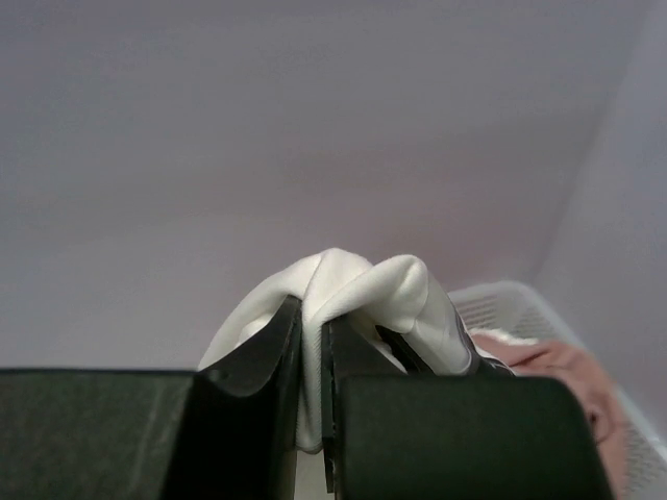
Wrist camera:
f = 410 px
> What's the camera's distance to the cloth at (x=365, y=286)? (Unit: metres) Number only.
0.129
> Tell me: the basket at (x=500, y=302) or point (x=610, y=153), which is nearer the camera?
point (x=610, y=153)
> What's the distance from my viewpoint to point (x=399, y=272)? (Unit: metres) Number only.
0.133
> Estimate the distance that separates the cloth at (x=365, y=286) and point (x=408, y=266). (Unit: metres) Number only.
0.017
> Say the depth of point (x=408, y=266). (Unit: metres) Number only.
0.134
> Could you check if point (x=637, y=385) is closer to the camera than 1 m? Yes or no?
Yes.
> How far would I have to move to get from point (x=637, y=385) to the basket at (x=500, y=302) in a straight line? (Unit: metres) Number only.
0.200
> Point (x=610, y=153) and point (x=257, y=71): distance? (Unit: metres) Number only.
0.418
